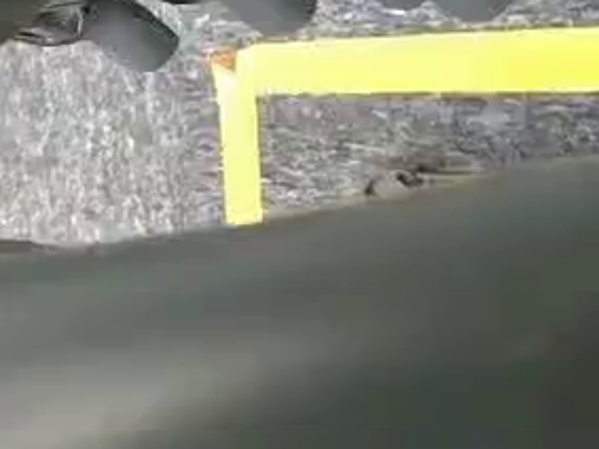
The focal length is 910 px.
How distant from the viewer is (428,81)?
72.3cm

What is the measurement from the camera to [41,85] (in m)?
1.022

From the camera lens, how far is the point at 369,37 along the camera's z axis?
74.8cm

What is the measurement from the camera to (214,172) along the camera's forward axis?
0.886 m

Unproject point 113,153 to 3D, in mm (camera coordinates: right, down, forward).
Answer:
(-201, -76, 971)

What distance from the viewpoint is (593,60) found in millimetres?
639

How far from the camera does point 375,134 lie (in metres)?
0.764

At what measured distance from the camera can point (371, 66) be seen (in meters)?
0.752

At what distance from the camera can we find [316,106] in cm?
79.5

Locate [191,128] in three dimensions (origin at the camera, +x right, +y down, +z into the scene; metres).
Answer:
(-0.108, -0.095, 0.896)

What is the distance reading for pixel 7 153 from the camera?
108.6 cm
